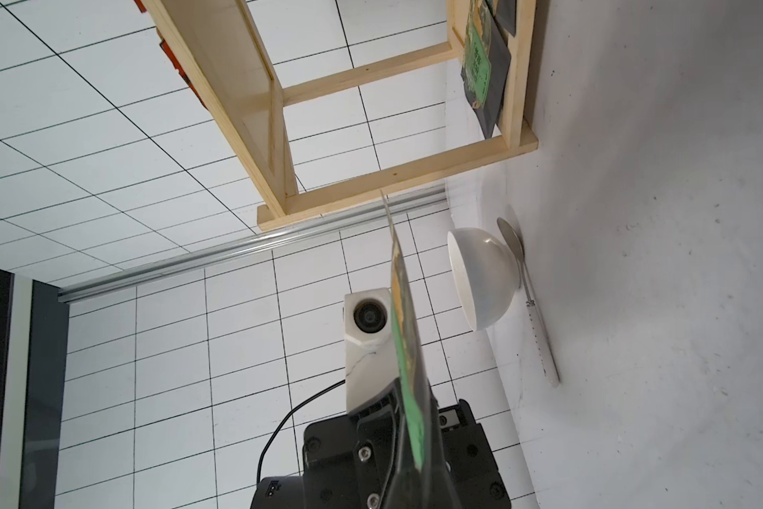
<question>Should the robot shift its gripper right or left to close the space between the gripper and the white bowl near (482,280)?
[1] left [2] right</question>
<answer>2</answer>
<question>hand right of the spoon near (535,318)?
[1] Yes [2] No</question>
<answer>2</answer>
